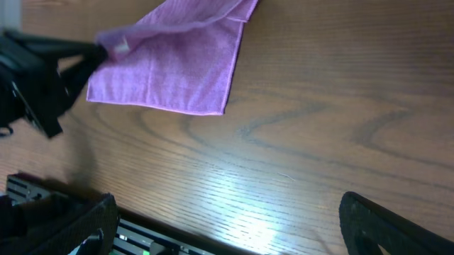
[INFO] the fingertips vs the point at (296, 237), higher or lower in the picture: higher
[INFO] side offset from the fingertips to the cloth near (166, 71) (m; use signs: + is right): -0.095
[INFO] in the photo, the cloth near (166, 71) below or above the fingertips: above
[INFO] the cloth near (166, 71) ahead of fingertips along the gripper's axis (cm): 29.6
